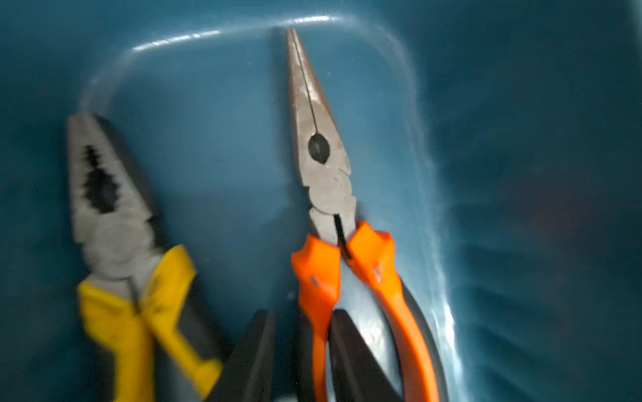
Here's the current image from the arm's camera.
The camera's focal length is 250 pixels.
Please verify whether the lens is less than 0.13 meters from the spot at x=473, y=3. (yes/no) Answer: Yes.
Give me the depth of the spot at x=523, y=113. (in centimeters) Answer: It's 7.6 centimeters away.
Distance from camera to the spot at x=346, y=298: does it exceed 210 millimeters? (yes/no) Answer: No.
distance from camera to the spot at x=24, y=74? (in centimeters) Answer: The camera is 6.3 centimeters from the spot at x=24, y=74.
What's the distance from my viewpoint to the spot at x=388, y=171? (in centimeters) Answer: It's roughly 10.9 centimeters from the lens.
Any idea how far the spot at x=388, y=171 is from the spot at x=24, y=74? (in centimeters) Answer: 12.4 centimeters
